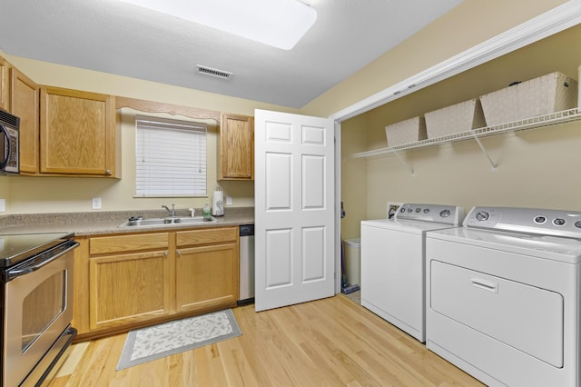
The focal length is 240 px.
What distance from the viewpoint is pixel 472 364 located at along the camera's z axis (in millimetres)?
1522

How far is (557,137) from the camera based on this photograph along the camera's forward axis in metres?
1.66

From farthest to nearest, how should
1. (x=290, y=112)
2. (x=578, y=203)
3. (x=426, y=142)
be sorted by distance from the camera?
(x=290, y=112)
(x=426, y=142)
(x=578, y=203)

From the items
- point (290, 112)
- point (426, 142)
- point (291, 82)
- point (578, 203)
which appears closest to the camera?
point (578, 203)

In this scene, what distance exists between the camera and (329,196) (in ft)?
8.95

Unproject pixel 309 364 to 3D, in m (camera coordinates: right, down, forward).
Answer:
(0.13, 1.18, 1.64)

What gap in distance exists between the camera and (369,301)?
94.2 inches

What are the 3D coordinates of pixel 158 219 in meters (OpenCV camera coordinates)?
(-1.43, 0.28, 2.59)

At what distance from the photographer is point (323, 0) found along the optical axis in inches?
61.3

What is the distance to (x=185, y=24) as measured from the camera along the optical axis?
70.3 inches

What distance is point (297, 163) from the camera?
255 cm

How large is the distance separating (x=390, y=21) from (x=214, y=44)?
1.40 meters

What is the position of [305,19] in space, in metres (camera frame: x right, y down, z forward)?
(0.10, -1.15, 1.58)

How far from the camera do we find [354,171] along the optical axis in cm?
336

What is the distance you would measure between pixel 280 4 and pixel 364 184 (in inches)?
97.8

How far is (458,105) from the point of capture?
1.96 m

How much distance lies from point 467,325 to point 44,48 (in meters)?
3.93

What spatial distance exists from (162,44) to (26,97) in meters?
1.15

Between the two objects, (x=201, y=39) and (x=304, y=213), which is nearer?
(x=201, y=39)

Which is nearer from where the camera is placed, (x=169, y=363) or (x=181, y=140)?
(x=169, y=363)

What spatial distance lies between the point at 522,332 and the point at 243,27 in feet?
8.18

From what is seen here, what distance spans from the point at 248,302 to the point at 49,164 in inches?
86.6
